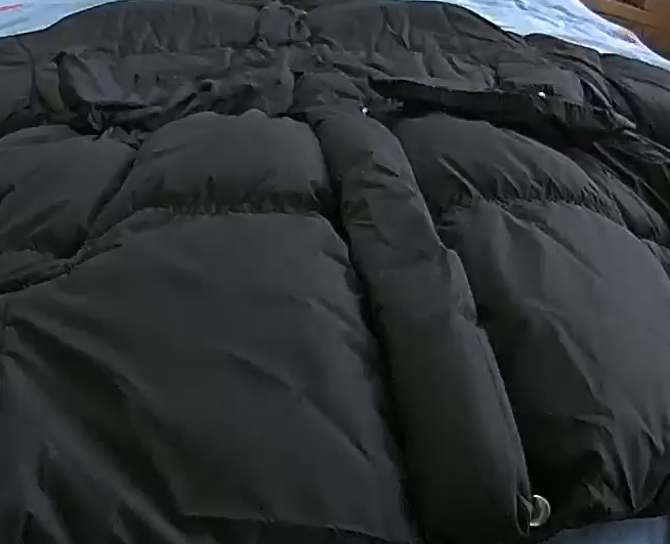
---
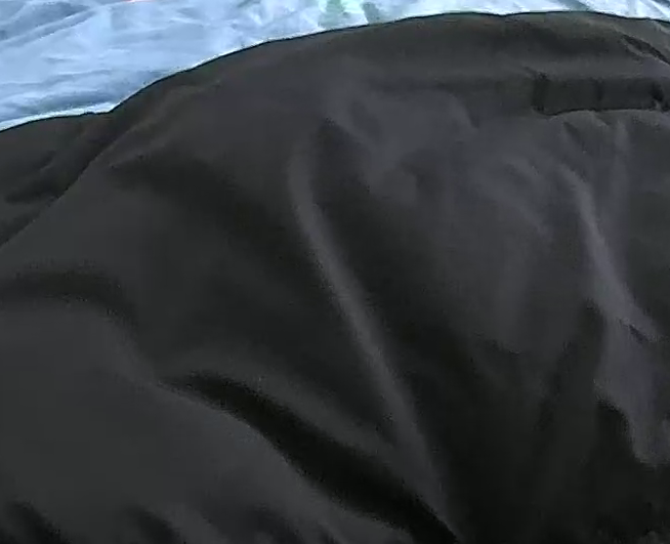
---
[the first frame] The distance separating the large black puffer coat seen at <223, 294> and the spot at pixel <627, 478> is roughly 17.6cm.
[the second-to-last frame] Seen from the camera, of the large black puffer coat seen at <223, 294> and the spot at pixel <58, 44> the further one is the spot at pixel <58, 44>.
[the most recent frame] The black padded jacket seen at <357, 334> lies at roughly 12.3cm from the camera.
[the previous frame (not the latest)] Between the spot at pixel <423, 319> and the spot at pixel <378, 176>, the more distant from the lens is the spot at pixel <378, 176>.
